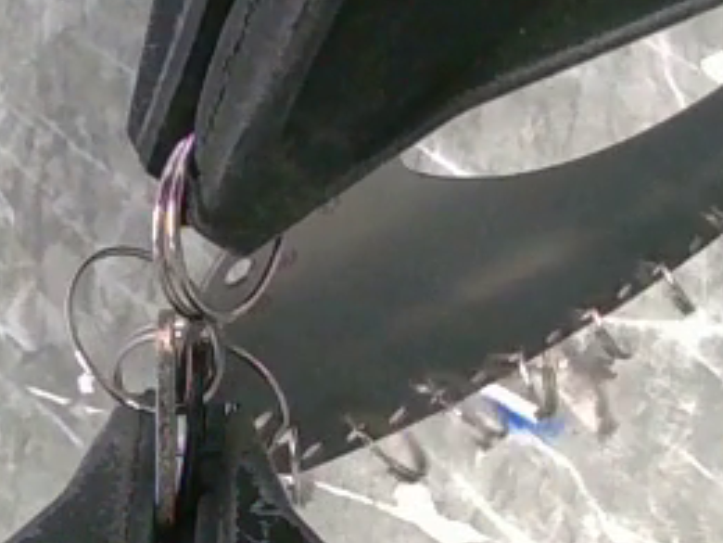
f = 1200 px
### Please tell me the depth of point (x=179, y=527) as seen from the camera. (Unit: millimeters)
It's roughly 103 millimeters from the lens.

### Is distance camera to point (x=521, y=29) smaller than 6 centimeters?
no

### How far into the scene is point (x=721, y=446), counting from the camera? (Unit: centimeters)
39.9 centimeters, roughly.

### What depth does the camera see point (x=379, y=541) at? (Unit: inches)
Approximately 16.3 inches.

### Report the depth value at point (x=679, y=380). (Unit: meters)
0.403 meters, roughly.

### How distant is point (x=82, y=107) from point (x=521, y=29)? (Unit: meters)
0.344 meters or so.

